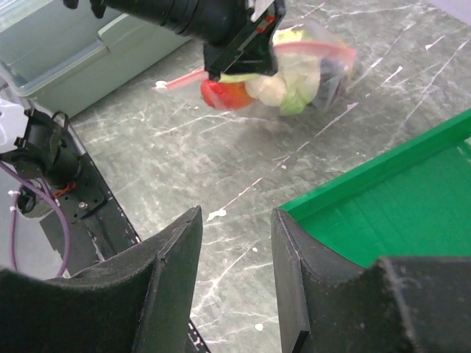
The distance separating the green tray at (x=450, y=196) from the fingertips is 44.3 cm.
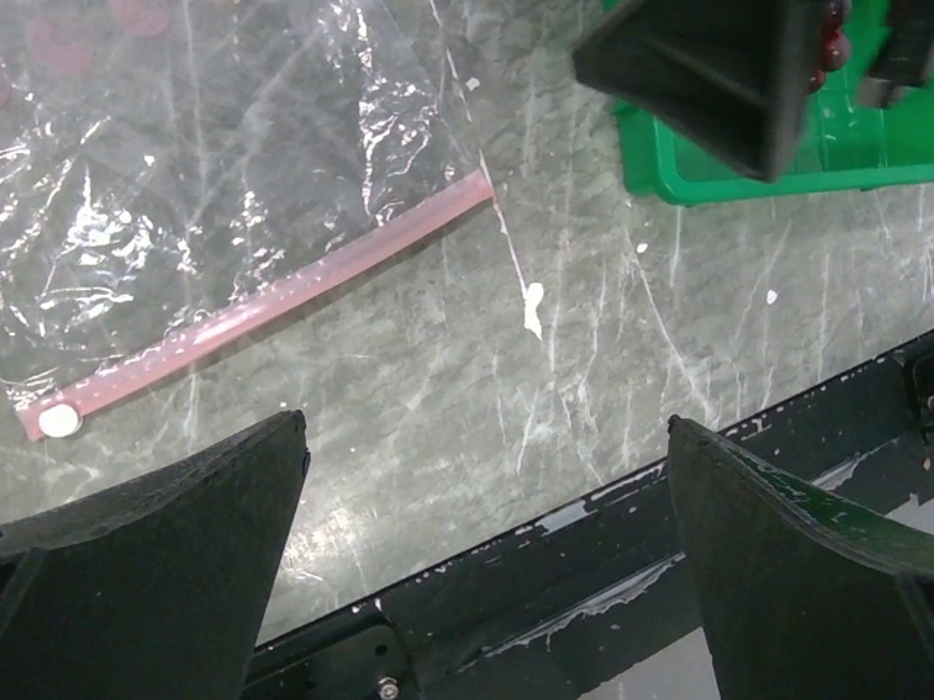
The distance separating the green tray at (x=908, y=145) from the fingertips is 44.4 cm.
